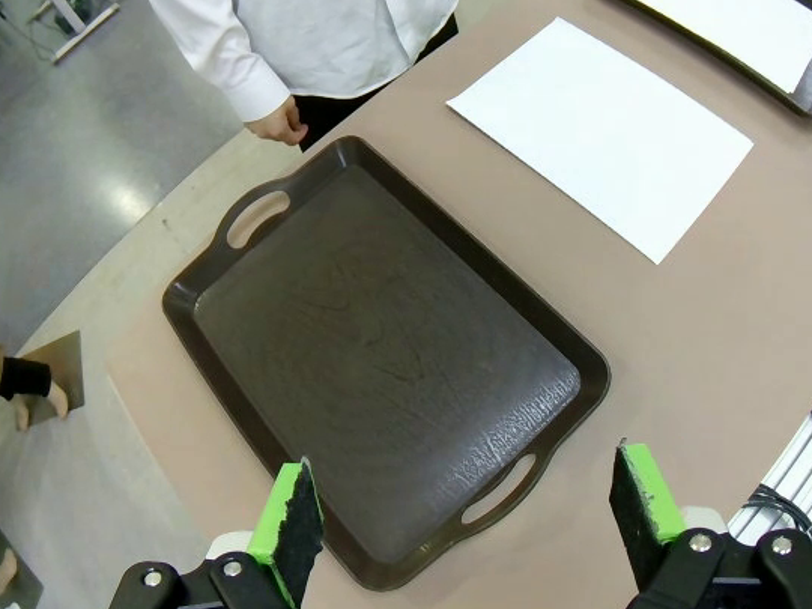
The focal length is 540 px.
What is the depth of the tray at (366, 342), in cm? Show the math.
True span ≈ 29.1 cm
Opposite edges: (269, 468), (479, 243)
Span in pixels = √((479 − 269)² + (468 − 243)²) = 308 px
Depth = focal length × true span / span in pixels = 540 × 29.1 / 308 = 51.0 cm
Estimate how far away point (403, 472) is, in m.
0.471
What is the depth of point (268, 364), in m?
0.526
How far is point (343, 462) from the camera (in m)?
0.482
